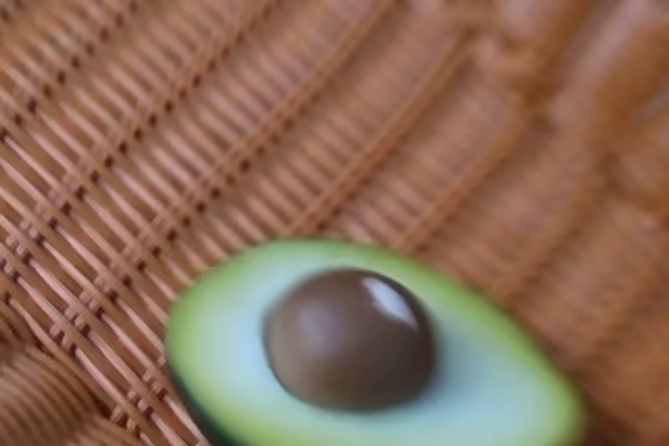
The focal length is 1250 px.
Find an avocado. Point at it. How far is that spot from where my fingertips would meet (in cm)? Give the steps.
Where the fingertips would meet: pixel (415, 430), depth ≈ 12.0 cm
Avocado: pixel (351, 376), depth ≈ 26.3 cm
Forward = object depth - fingertip depth = 26.3 - 12.0 = 14.3 cm
Right of the fingertips ≈ -0.8 cm
Down from the fingertips ≈ 2.5 cm
Distance = √(forward² + right² + down²) = √(14.3² + (-0.8)² + 2.5²) = 14.5 cm
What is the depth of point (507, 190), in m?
0.32
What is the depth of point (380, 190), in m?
0.32
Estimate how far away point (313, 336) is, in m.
0.27
